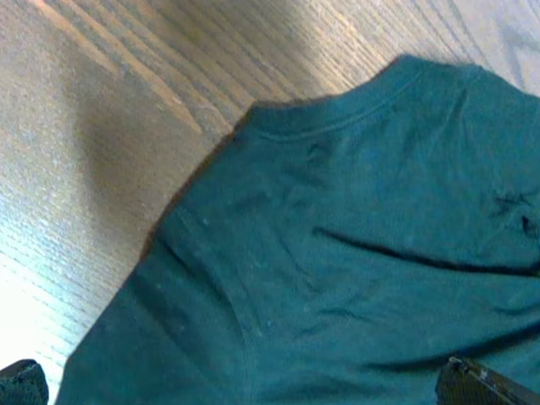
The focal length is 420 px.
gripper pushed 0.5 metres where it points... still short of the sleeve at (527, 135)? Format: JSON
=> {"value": false}
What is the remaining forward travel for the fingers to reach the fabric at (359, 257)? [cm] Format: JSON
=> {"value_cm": 22}
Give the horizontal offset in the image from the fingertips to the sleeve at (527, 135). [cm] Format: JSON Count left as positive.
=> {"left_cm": -28}
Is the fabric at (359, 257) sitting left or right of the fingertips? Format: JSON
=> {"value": "right"}
